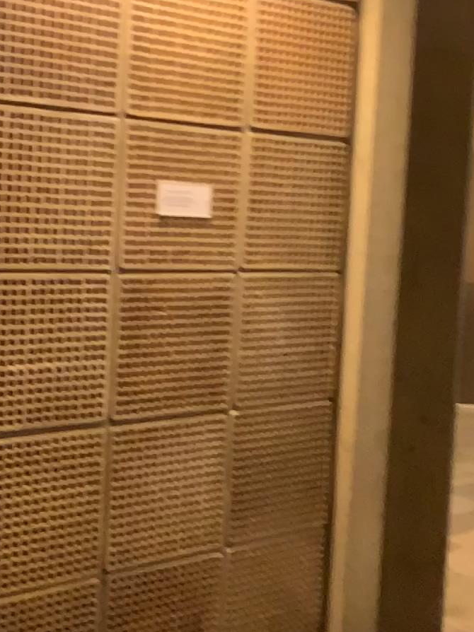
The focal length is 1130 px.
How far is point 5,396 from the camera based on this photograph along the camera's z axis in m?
1.76

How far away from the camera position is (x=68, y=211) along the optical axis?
1.79 metres

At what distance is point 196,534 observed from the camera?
79.8 inches

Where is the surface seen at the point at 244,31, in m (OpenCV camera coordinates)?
(0.01, -0.50, 1.96)

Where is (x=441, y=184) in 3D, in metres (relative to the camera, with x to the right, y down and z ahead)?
(0.61, -0.39, 3.34)

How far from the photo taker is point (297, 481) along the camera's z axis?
2.16 m

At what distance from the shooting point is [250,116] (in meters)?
1.98

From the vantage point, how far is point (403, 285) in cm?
323

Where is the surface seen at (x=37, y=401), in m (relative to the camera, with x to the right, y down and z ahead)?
(-0.31, 0.13, 1.79)

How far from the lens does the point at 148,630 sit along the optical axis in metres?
1.98

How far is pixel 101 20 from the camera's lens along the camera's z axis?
1.79m

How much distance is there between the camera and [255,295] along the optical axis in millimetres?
2043

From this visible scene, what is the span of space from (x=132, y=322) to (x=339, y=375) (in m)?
0.49
